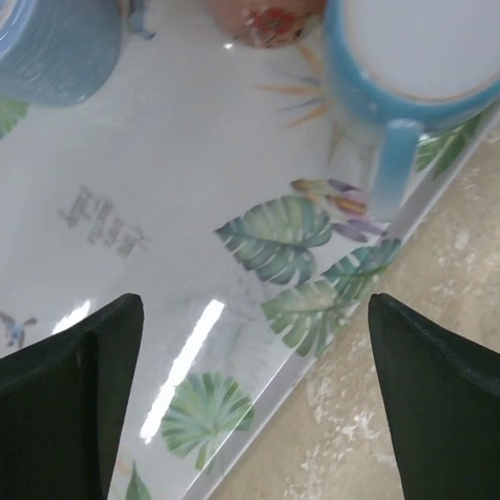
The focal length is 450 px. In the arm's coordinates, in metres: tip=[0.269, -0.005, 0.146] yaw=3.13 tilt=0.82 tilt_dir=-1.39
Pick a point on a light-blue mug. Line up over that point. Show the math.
Light-blue mug: pixel (29, 51)
Where the gripper would land: (300, 261)
Gap right in the image ≈ -0.120 m
Gap up in the image ≈ 0.106 m
Image right, in the arm's axes = (cos(yaw), sin(yaw)) = (cos(3.13), sin(3.13)) = (-1.000, 0.012)
Image up, in the arm's axes = (-sin(yaw), cos(yaw)) = (-0.012, -1.000)
Move = gap right · image right + gap up · image up = -0.120 · (-1.000, 0.012) + 0.106 · (-0.012, -1.000) = (0.119, -0.107) m
Target = tip + move = (0.269, -0.005) + (0.119, -0.107) = (0.388, -0.112) m
Length of the move = √(0.119² + (-0.107)²) = 0.160 m
Lined up already (within 0.02 m)? 0.160 ≥ 0.02, so no
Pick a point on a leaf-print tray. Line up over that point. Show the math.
Leaf-print tray: pixel (168, 192)
Where the gripper would land: (300, 261)
Gap right in the image ≈ -0.084 m
Gap up in the image ≈ 0.043 m
Image right, in the arm's axes = (cos(yaw), sin(yaw)) = (cos(3.13), sin(3.13)) = (-1.000, 0.012)
Image up, in the arm's axes = (-sin(yaw), cos(yaw)) = (-0.012, -1.000)
Move = gap right · image right + gap up · image up = -0.084 · (-1.000, 0.012) + 0.043 · (-0.012, -1.000) = (0.083, -0.044) m
Target = tip + move = (0.269, -0.005) + (0.083, -0.044) = (0.352, -0.049) m
Length of the move = √(0.083² + (-0.044)²) = 0.094 m
Lined up already (within 0.02 m)? 0.094 ≥ 0.02, so no
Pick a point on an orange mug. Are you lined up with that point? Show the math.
Orange mug: pixel (266, 23)
Where the gripper would land: (300, 261)
Gap right in the image ≈ -0.016 m
Gap up in the image ≈ 0.130 m
Image right, in the arm's axes = (cos(yaw), sin(yaw)) = (cos(3.13), sin(3.13)) = (-1.000, 0.012)
Image up, in the arm's axes = (-sin(yaw), cos(yaw)) = (-0.012, -1.000)
Move = gap right · image right + gap up · image up = -0.016 · (-1.000, 0.012) + 0.130 · (-0.012, -1.000) = (0.014, -0.130) m
Target = tip + move = (0.269, -0.005) + (0.014, -0.130) = (0.283, -0.135) m
Length of the move = √(0.014² + (-0.130)²) = 0.131 m
Lined up (within 0.02 m)? 0.131 ≥ 0.02, so no
